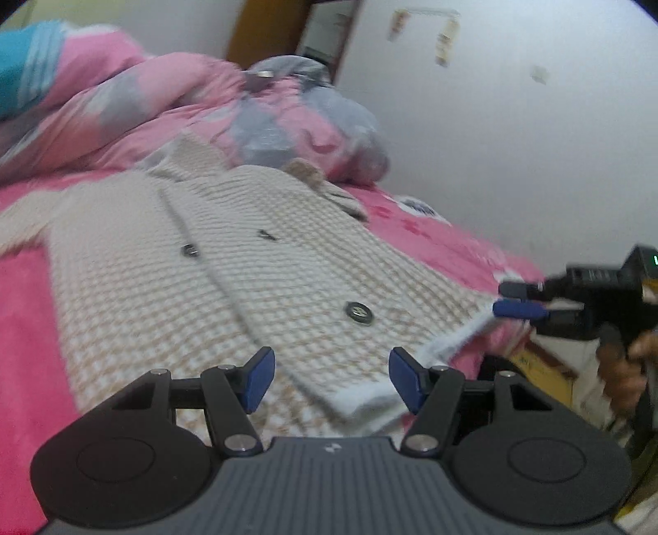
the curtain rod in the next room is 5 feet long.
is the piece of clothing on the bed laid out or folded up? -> it's laid out on the bed, not folded up.
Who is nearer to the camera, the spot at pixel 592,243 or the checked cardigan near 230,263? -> checked cardigan near 230,263
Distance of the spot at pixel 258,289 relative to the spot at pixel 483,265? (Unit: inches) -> 19.5
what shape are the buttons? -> round
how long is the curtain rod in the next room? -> it's 5 feet long.
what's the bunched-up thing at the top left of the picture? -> it's a pink, grey and blue blanket or bedding.
